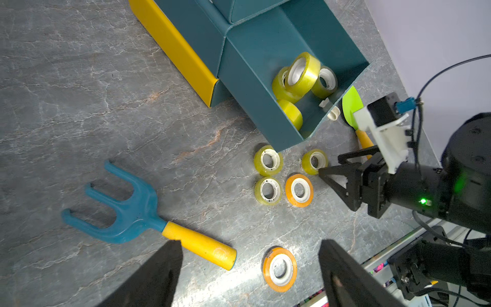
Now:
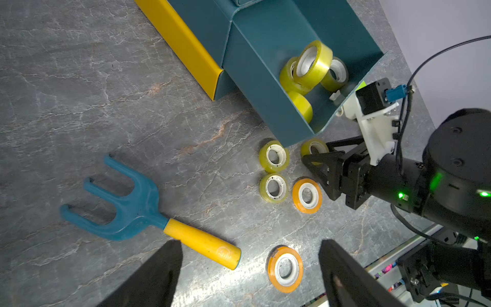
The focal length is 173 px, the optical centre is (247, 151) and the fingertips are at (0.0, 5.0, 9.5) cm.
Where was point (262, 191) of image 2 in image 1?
[257, 194]
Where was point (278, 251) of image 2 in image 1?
[272, 252]
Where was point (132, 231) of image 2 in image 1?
[132, 234]
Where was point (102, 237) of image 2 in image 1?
[103, 240]
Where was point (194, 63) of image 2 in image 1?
[191, 72]
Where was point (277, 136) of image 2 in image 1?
[270, 141]
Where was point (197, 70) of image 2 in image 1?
[194, 79]
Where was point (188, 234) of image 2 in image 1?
[185, 236]
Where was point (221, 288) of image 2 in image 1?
[218, 289]
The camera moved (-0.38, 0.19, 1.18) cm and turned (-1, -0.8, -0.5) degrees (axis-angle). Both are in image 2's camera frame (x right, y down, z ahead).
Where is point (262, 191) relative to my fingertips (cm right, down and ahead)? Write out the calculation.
Same point in image 1: (257, 194)
Lens distortion: small
With the camera's turn undone = (257, 194) rotated by (1, 0.8, 0.5) degrees = (259, 191)
Shift in x = 259 - 262 = -3 px, too small to triangulate
Estimated depth: about 26.6 cm
Right of the camera: about 2.4 cm
Down from the camera: about 5.8 cm
Offset = (right, down, depth) - fingertips = (2.4, 5.8, 26.6) - (0.0, 5.0, 9.5) = (2.4, 0.8, 17.1) cm
Would closing now pinch that exact spot? no
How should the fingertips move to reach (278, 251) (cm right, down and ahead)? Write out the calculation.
Same point in image 1: (272, 252)
Lens distortion: small
With the camera's turn undone = (272, 252) rotated by (1, 0.8, 0.5) degrees = (273, 248)
Shift in x = 273 - 278 = -5 px, too small to triangulate
Estimated depth: about 25.4 cm
Right of the camera: about 4.5 cm
Down from the camera: about 13.8 cm
Offset = (right, down, depth) - fingertips = (4.5, 13.8, 25.4) - (0.0, 5.0, 9.5) = (4.5, 8.8, 15.9) cm
Would closing now pinch that exact spot? no
